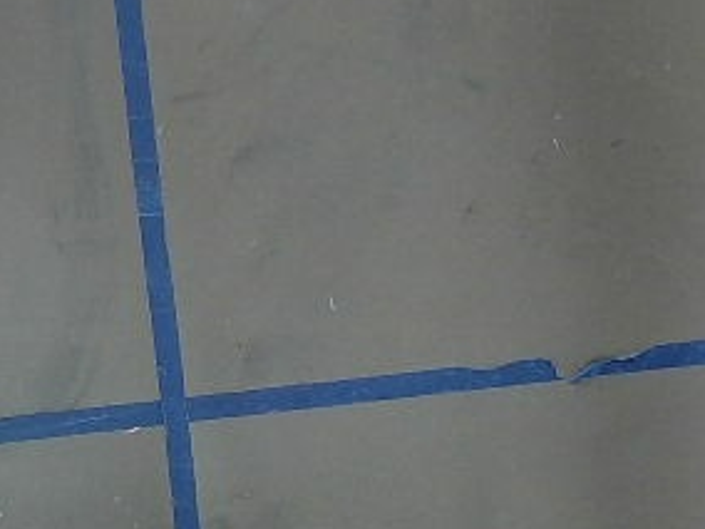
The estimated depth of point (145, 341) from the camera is 444mm.
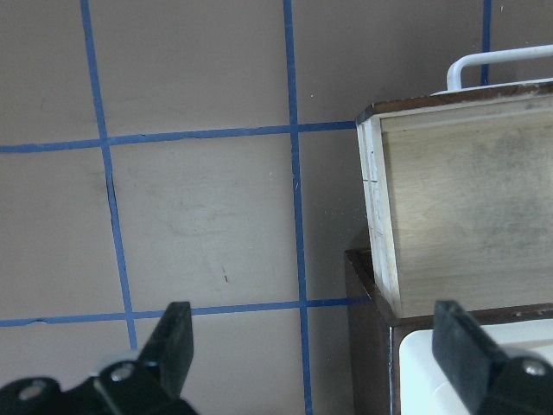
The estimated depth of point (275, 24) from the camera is 486mm.
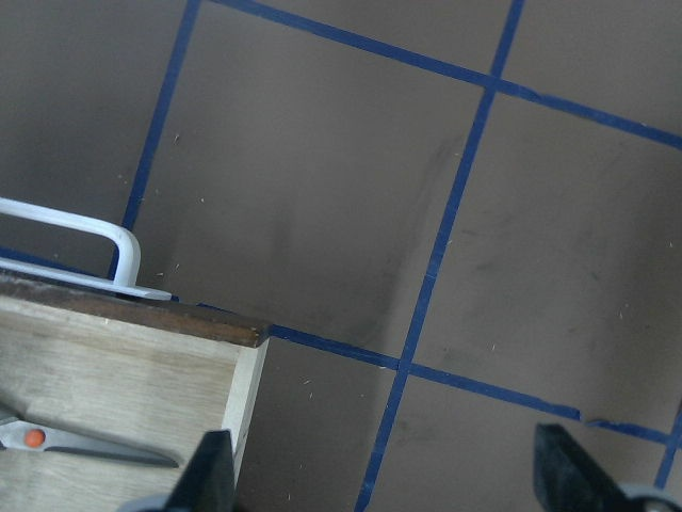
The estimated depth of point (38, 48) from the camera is 379mm.
